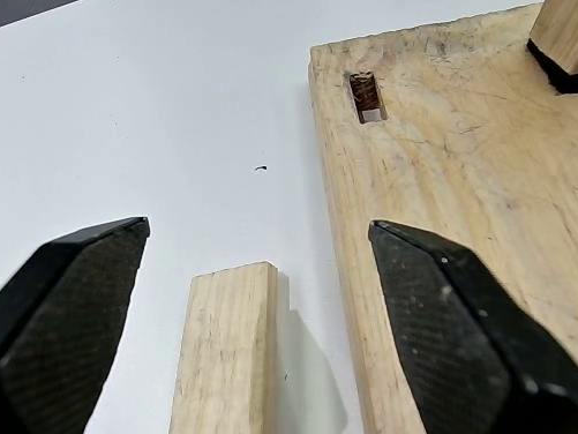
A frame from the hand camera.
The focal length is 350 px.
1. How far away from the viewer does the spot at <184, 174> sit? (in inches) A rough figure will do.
~8in
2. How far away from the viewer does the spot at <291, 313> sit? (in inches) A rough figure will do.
~6in
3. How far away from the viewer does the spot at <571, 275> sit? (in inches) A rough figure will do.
~5in
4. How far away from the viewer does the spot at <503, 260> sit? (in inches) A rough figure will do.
~5in
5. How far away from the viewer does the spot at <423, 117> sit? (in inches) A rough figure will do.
~7in
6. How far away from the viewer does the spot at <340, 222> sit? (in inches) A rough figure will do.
~6in
